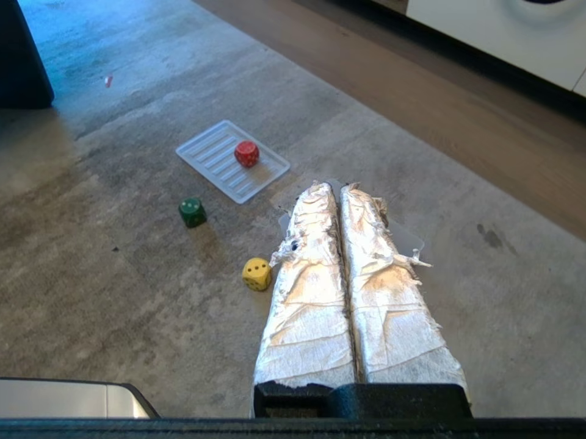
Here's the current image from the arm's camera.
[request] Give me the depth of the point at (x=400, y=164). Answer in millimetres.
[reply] 1044 millimetres.
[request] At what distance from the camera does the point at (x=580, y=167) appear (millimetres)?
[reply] 1048 millimetres.
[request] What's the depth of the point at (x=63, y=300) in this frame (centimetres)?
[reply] 81.3 centimetres.
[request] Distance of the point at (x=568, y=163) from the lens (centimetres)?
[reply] 105.8 centimetres.
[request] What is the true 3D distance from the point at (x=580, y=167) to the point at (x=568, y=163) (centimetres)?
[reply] 3.1 centimetres.
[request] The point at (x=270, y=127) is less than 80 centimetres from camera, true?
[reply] No.
